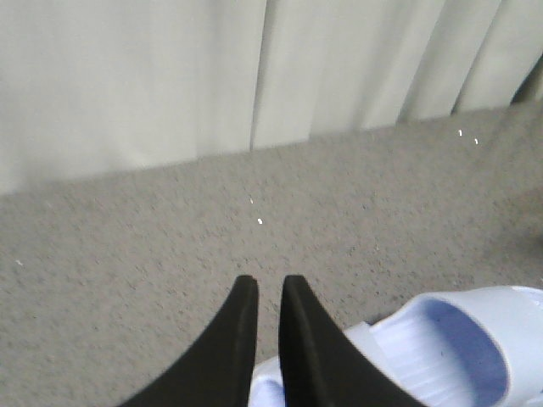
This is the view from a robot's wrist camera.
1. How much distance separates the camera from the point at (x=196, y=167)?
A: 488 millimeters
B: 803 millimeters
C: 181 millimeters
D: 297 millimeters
A
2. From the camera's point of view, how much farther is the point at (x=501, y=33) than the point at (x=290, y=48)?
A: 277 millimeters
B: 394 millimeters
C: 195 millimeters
C
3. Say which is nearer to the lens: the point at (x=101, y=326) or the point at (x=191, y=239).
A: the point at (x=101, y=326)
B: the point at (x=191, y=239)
A
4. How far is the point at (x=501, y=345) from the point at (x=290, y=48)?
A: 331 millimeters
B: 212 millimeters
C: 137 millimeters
A
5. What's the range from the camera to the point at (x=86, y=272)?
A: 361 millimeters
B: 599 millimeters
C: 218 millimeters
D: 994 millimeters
A
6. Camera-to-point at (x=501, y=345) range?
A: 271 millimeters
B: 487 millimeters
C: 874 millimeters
A
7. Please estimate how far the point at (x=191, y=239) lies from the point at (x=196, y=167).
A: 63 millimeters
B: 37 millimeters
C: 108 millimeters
C
